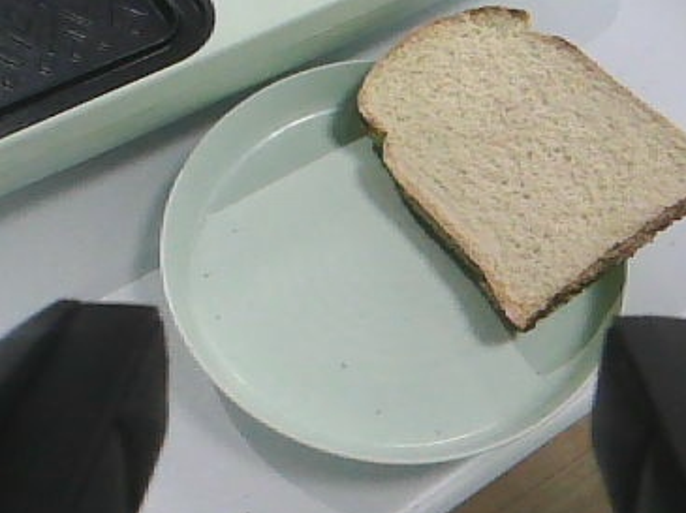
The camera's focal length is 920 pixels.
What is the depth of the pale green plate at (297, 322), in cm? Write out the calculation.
Actual size ≈ 17.9 cm
Opposite edges: (198, 148), (549, 429)
Size in the image = √((549 − 198)² + (429 − 148)²) = 450 px
Depth = focal length × actual size / size in the image = 920 × 17.9 / 450 = 36.6 cm
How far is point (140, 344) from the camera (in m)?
0.102
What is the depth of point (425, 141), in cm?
39.2
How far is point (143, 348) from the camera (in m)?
0.102
